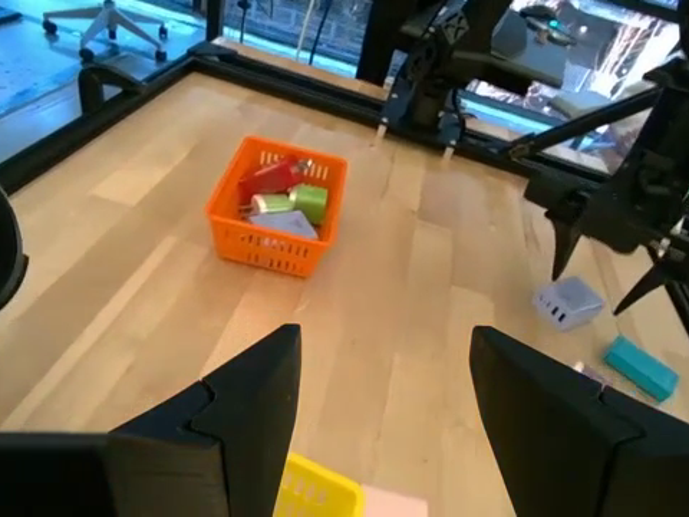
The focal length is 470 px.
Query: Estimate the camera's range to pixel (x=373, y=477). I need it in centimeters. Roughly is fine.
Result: 32cm
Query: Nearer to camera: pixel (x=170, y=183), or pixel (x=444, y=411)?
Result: Pixel (x=444, y=411)
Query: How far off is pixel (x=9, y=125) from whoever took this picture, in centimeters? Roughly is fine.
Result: 184cm
